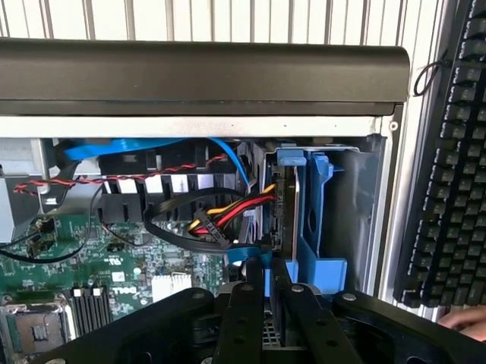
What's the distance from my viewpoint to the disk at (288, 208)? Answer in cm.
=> 19.4 centimeters.
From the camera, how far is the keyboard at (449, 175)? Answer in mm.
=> 325 millimeters.
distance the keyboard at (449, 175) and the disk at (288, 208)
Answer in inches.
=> 9.4 inches.
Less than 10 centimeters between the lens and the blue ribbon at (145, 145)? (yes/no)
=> No.
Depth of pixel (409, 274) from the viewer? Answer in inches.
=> 14.7 inches.
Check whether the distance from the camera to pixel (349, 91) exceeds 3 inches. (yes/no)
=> Yes.
